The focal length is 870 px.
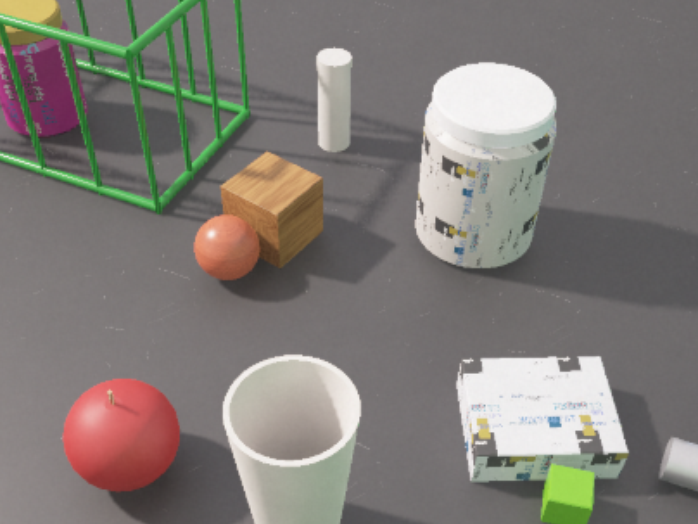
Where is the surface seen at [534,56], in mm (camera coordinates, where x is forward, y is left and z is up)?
(867, -182, 201)

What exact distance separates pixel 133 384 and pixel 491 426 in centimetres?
21.0

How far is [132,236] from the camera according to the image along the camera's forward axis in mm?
670

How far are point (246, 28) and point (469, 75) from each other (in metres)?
0.356

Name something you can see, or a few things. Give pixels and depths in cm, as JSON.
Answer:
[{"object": "cup", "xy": [294, 428], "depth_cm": 46.9}, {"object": "jar", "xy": [484, 163], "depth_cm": 57.7}, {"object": "ball", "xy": [227, 248], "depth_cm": 60.5}]

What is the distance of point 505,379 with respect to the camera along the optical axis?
53.8 centimetres

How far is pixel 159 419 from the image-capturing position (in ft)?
1.596

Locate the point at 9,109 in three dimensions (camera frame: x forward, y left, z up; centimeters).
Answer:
(73.8, 28.1, 12.5)

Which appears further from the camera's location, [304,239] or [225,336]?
[304,239]

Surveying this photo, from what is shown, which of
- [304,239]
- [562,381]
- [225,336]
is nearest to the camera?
[562,381]

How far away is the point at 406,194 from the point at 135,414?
1.036ft

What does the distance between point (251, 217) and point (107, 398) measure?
0.193 metres

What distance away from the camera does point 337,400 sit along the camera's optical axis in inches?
17.34

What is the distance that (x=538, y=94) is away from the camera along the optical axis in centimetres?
59.4

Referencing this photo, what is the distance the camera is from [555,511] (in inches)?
19.13

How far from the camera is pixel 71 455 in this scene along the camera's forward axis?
18.91 inches

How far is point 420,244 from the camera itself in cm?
66.8

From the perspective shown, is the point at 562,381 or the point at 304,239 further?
the point at 304,239
